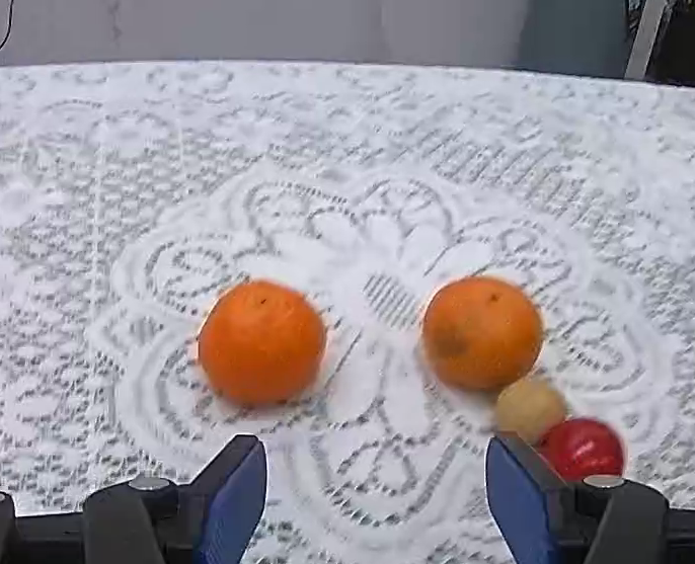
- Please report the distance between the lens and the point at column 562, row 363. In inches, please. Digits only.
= 12.6
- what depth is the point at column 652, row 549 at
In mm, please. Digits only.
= 83
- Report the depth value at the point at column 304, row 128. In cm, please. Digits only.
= 47.1
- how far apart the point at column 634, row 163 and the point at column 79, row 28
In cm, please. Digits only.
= 129.6
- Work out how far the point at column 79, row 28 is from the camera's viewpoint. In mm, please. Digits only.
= 1448
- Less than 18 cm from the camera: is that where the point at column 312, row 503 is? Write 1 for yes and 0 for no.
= 0
